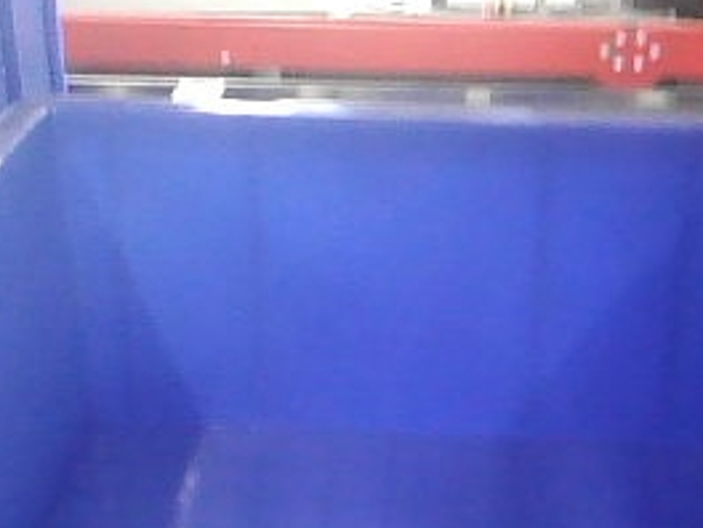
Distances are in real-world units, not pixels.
est. distance the spot at pixel (254, 417) to the spot at pixel (315, 412): 3.1 centimetres
sensor-to-spot at pixel (251, 276) distance: 64.0 centimetres
straight-line distance the spot at pixel (555, 310) to the spot at pixel (211, 206): 17.2 centimetres
camera-to-spot at pixel (555, 310) distance: 63.8 centimetres
